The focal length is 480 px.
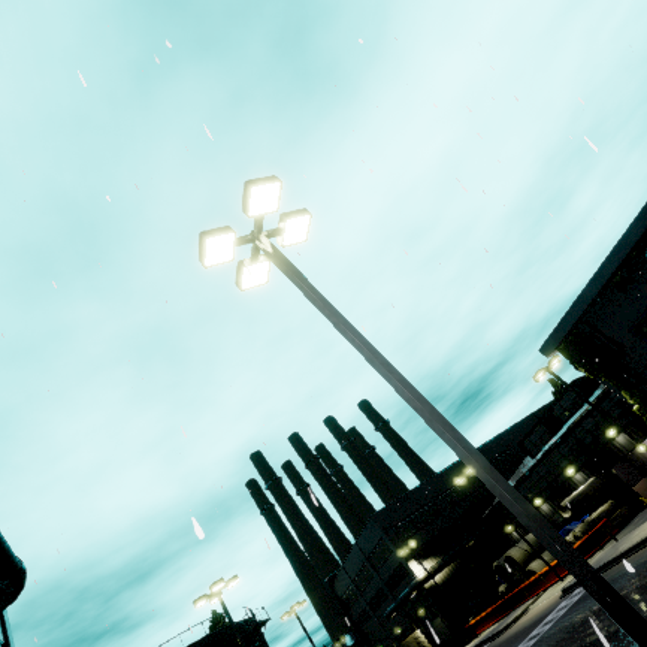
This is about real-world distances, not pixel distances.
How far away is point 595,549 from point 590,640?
916 inches

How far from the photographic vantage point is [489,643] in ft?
129

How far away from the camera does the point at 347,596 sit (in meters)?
70.1

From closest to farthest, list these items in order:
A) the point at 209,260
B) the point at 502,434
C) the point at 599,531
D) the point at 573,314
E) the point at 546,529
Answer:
1. the point at 546,529
2. the point at 209,260
3. the point at 573,314
4. the point at 599,531
5. the point at 502,434

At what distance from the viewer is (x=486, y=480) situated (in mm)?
6421

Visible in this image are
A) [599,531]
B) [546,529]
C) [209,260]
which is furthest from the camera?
[599,531]

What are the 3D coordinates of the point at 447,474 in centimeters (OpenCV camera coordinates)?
(1545, 1944, 6390)

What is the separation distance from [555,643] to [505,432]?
5159 cm

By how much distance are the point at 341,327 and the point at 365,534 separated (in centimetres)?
5842

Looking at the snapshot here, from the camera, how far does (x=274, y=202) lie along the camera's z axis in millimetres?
9032

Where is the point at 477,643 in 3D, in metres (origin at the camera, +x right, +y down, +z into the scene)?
(12.73, 27.22, 42.39)

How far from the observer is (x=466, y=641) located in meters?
49.7

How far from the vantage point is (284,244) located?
996 centimetres

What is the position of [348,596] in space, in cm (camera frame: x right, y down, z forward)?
(313, 3939, 6967)

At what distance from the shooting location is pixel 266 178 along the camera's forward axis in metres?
8.74

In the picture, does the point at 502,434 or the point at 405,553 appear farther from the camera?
the point at 502,434

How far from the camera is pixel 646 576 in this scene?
68.2 feet

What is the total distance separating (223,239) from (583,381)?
1808 inches

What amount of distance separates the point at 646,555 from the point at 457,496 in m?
38.7

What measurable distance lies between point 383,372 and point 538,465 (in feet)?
155

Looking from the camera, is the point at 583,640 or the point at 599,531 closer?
the point at 583,640

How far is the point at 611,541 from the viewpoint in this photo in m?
38.4

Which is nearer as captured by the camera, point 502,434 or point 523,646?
point 523,646
